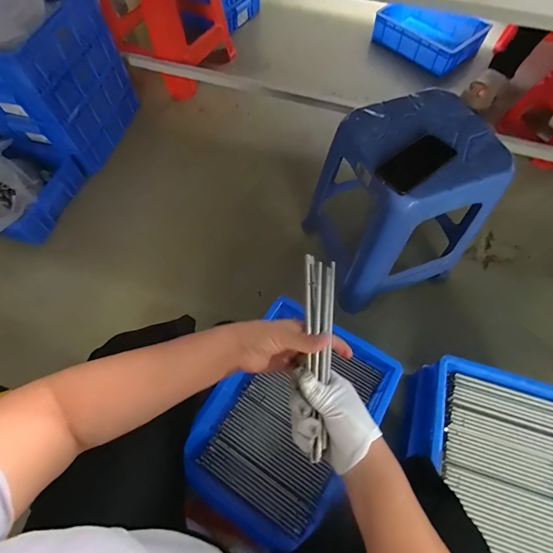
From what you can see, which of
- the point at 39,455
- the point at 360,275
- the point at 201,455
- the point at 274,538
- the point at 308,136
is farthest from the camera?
the point at 308,136

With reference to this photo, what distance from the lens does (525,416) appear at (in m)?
0.685

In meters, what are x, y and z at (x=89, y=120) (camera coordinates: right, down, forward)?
(-0.647, -0.540, 1.136)

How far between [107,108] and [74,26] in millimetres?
240

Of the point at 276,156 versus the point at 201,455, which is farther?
the point at 276,156

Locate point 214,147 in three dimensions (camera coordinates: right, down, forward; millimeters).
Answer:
(-256, -534, 1363)

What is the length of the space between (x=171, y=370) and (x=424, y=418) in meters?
0.563

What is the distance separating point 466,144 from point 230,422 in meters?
0.760

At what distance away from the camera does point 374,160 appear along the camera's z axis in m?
0.664

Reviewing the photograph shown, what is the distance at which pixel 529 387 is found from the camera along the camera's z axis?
68.5cm

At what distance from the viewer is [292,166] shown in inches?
53.45

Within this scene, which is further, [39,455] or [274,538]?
[274,538]

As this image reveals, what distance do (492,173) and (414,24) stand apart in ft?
4.197

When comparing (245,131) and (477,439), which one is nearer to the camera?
(477,439)

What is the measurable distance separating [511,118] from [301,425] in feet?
4.870

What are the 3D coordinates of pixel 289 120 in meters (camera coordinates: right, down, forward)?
(0.052, -0.607, 1.281)

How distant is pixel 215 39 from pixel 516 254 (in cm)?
140.7

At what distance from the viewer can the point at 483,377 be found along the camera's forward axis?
0.696 m

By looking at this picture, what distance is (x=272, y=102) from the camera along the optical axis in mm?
1265

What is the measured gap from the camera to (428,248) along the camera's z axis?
99.6cm

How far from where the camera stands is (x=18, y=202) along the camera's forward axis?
0.989 meters

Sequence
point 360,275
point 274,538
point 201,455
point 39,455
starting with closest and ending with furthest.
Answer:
point 39,455
point 274,538
point 201,455
point 360,275

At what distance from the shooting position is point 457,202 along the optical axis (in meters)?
0.649
